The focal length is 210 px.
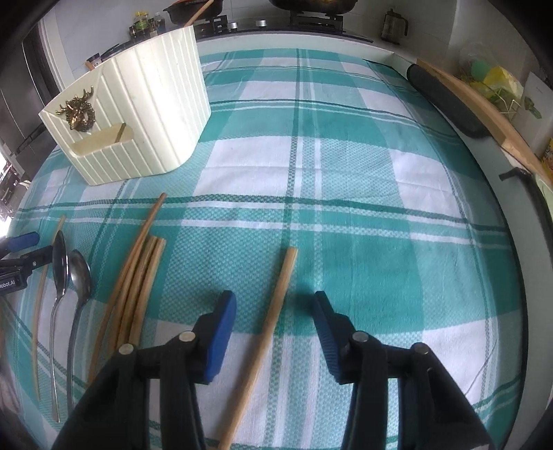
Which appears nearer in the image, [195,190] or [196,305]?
[196,305]

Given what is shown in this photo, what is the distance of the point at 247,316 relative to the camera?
0.12m

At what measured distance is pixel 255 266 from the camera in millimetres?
136

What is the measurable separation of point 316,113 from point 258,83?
0.13 metres

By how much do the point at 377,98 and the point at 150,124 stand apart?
317mm

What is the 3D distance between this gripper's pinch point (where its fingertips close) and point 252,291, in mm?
14

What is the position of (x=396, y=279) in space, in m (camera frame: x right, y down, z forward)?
(0.085, 0.028, 0.127)

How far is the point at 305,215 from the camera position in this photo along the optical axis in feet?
0.50

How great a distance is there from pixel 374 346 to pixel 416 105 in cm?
39.9

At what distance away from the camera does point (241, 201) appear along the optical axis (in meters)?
0.16

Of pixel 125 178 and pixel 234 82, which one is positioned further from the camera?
pixel 234 82

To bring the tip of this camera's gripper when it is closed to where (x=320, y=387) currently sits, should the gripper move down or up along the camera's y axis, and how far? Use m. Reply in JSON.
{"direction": "down", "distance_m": 0.049}

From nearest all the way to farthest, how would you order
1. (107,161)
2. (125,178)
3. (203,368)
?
(203,368) → (107,161) → (125,178)

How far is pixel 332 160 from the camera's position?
17.9 cm

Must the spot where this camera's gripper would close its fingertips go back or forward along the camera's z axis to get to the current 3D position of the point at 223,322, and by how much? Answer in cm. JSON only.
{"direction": "back", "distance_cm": 4.2}

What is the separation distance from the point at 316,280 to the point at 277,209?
0.193ft

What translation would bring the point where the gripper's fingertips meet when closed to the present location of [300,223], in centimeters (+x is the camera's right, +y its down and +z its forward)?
(1.9, -4.8, 2.0)

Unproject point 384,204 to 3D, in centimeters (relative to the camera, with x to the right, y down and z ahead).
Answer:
(9.2, -2.9, 15.6)

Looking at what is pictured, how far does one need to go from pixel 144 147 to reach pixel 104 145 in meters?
0.05

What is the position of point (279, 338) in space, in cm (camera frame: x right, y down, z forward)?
(0.4, 5.8, 11.5)

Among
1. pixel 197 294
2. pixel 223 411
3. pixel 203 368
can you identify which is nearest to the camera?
pixel 203 368

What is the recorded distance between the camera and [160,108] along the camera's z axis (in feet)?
0.42

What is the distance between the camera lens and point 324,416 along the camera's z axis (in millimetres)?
90

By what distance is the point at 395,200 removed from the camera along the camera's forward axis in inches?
6.19

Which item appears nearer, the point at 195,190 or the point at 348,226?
the point at 348,226

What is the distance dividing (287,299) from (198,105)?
20.9cm

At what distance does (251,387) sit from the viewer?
0.10 m
